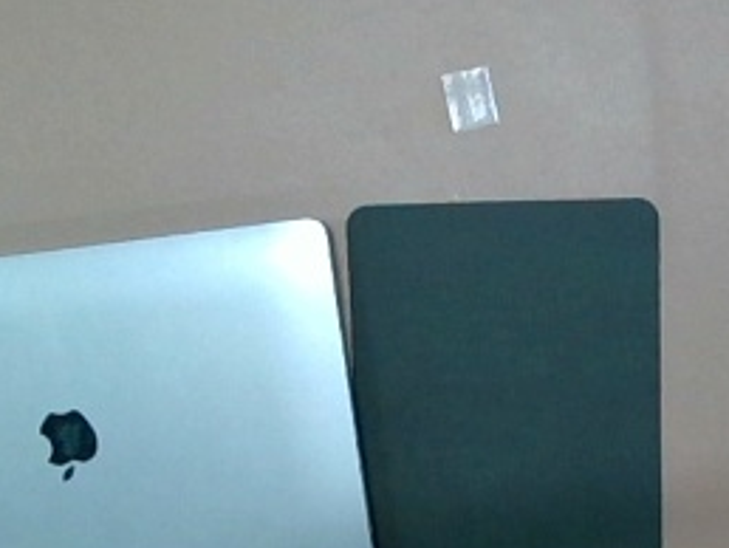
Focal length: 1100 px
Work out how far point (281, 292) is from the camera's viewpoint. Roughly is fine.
590 mm.
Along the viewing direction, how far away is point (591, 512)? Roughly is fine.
566 mm.
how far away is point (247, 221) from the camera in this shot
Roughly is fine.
602 mm.
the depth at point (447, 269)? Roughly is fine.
581 mm.
